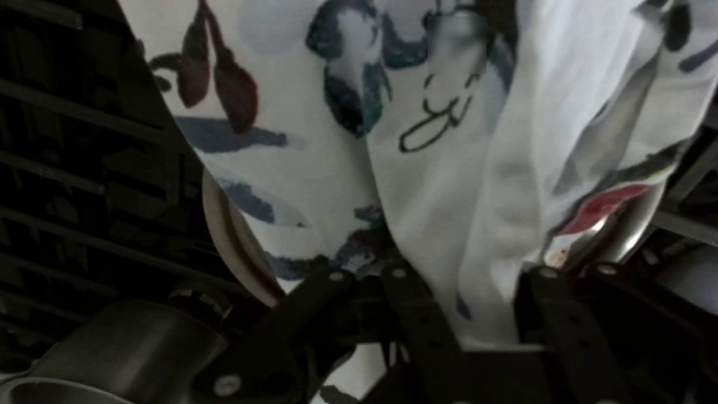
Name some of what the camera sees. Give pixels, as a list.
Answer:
- lid (226, 233)

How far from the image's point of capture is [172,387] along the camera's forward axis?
0.255 metres

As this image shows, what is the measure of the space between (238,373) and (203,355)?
0.224 meters

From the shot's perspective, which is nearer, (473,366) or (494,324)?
(473,366)

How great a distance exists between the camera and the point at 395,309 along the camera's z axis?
100mm

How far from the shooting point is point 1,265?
1.058 ft

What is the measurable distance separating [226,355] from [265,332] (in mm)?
10

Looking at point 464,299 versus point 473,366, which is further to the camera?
point 464,299

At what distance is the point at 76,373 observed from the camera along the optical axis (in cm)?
23.5

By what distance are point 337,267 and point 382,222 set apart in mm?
20

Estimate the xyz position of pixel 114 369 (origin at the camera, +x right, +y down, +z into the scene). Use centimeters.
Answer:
(-14.3, 9.8, 24.2)

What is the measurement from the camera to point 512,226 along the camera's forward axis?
114 millimetres

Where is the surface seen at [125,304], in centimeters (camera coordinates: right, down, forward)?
(-16.2, 7.2, 29.0)

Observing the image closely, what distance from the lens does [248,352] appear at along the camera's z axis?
92 millimetres

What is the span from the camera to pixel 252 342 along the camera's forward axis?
9.5 cm

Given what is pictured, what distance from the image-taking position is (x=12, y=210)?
27.5 cm

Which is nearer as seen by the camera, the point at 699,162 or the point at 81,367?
the point at 699,162
